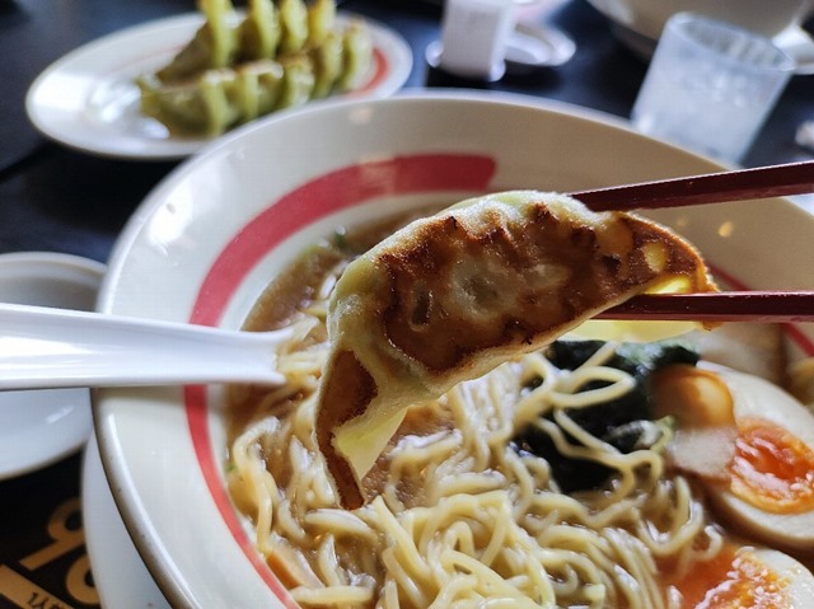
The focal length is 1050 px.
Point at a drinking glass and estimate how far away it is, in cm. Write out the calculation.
Pixel: (710, 87)
Edge pixels: (632, 121), (784, 54)
Size in the image = sqrt((784 - 632)^2 + (121 - 54)^2) = 166 px
Physical size ≈ 7.7 cm
Distance = focal length * physical size / size in the image = 1050 * 7.7 / 166 = 48.7 cm
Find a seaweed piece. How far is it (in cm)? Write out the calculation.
Pixel: (606, 413)
Edge pixels: (552, 474), (664, 341)
Size in the image = sqrt((664 - 552)^2 + (474 - 341)^2) = 174 px
Physical size ≈ 5.7 cm
Distance = focal length * physical size / size in the image = 1050 * 5.7 / 174 = 34.4 cm
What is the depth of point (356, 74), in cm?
47.5
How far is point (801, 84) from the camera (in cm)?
57.3
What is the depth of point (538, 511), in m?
0.326
